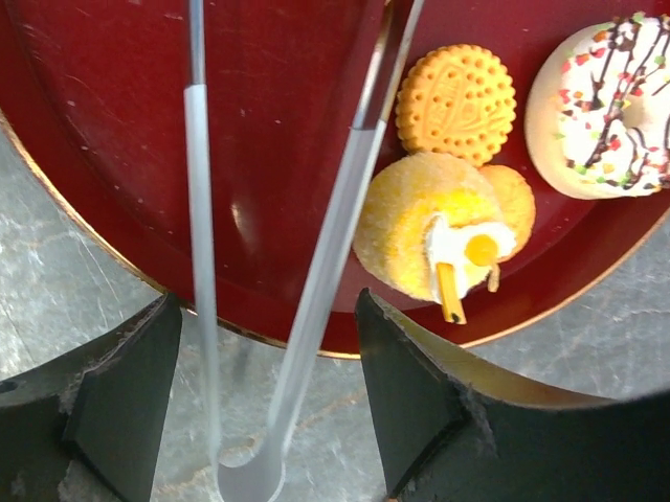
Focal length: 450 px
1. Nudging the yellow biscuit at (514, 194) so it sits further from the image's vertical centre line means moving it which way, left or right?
right
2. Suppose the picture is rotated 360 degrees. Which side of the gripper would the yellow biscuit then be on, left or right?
right
